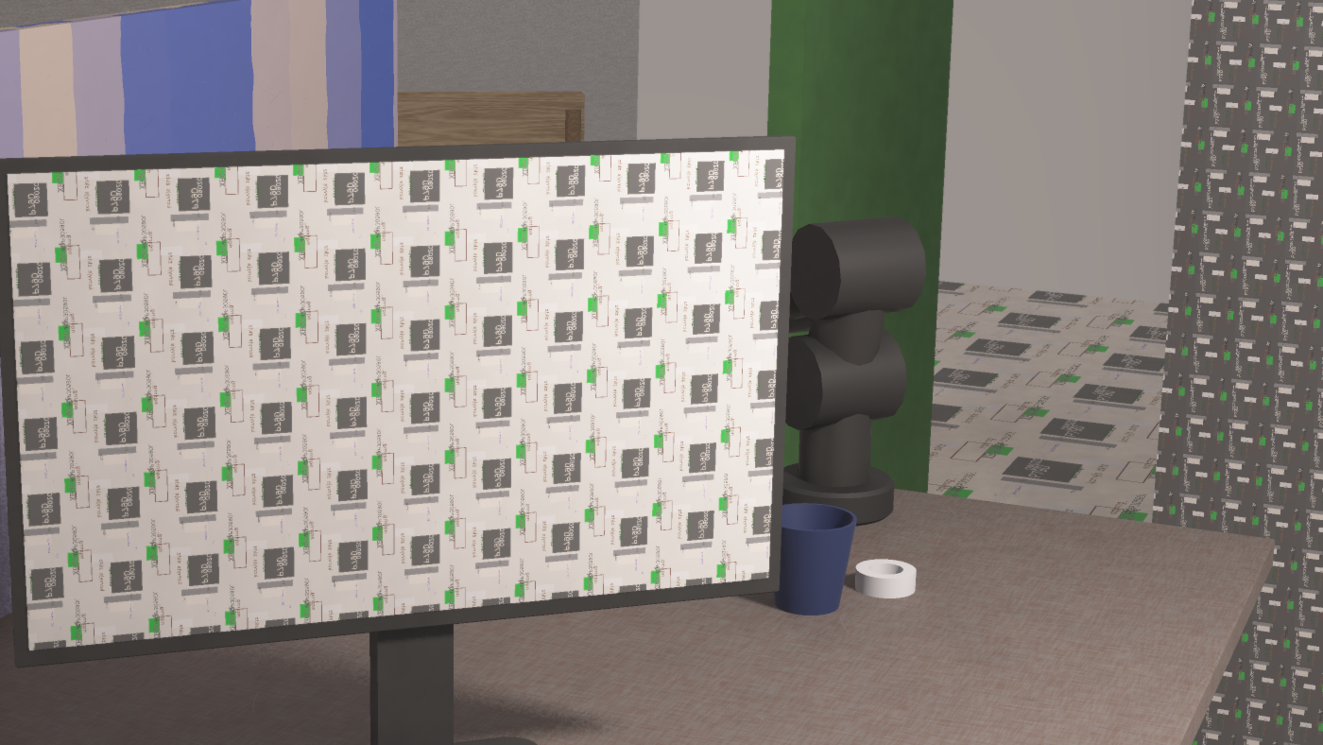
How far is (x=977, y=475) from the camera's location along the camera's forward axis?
189.59 inches

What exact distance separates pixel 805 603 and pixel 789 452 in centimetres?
129.4

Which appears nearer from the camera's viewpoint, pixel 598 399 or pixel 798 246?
pixel 598 399

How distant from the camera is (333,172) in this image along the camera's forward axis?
1524 millimetres

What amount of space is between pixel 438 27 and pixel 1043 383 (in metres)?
2.147

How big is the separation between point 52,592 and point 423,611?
0.834ft

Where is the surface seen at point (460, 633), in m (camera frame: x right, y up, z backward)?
(-0.174, -0.226, -2.003)

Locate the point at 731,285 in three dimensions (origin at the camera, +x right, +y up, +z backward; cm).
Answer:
(5.0, 6.1, -164.1)

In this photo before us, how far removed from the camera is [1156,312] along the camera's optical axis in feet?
21.016

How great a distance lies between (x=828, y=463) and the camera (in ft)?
7.646

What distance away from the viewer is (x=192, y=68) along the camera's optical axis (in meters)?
2.199

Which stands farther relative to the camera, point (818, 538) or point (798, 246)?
point (798, 246)

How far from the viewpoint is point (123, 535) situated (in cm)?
153.4

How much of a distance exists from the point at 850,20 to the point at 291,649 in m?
1.724

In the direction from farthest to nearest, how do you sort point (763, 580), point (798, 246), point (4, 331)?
point (798, 246) → point (763, 580) → point (4, 331)

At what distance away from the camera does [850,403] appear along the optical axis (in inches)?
90.69

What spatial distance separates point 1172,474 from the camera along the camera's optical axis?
3279 mm

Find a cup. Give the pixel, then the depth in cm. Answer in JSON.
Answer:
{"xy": [814, 558], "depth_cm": 204.6}
